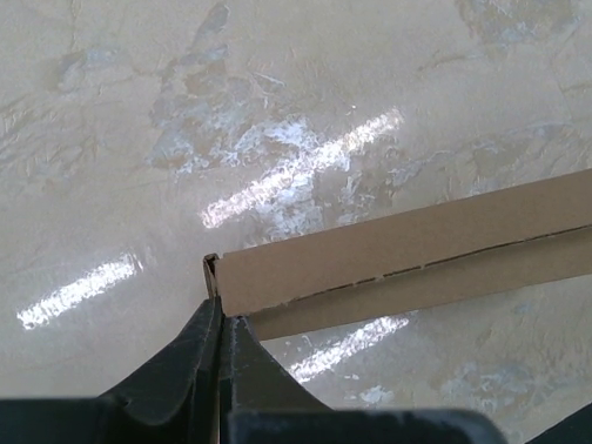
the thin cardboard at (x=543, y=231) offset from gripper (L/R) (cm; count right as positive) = 10.4
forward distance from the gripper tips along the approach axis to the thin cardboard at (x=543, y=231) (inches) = 0.7
